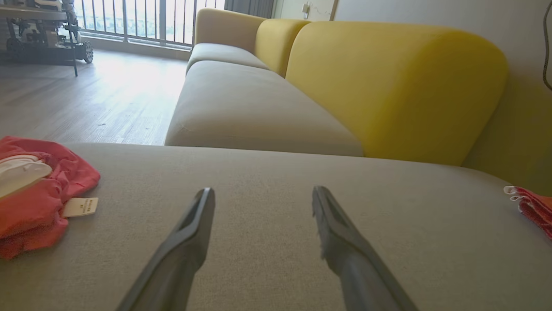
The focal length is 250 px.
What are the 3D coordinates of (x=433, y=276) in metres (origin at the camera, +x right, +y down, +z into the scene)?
(0.174, 0.134, 0.274)

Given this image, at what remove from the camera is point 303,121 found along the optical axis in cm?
79.2

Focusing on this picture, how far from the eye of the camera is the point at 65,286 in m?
0.185

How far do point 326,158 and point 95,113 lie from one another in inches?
59.26

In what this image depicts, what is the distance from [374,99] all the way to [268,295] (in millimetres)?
745

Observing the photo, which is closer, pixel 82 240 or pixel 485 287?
pixel 82 240

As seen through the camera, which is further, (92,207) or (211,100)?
(211,100)

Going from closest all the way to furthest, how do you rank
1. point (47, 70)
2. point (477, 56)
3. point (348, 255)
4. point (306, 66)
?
point (348, 255) → point (477, 56) → point (306, 66) → point (47, 70)

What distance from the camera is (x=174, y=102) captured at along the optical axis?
6.183ft

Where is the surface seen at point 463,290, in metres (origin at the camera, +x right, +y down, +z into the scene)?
(0.203, 0.146, 0.267)

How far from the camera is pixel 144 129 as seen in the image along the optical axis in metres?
1.372

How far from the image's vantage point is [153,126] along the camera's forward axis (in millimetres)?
1434

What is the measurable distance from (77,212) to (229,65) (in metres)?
1.371

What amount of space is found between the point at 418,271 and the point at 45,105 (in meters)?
1.939

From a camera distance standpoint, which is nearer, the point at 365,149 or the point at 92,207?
the point at 92,207

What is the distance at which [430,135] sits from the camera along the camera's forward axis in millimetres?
755

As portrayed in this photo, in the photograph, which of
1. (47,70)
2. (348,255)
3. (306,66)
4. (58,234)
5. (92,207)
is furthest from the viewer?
(47,70)

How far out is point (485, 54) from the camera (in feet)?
2.252

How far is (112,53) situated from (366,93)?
3.418 meters

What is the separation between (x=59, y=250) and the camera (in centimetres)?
21.1

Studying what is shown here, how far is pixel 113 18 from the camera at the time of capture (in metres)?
3.283

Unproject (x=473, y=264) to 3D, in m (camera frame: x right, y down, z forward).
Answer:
(0.242, 0.133, 0.305)

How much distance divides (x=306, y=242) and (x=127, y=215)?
201 mm
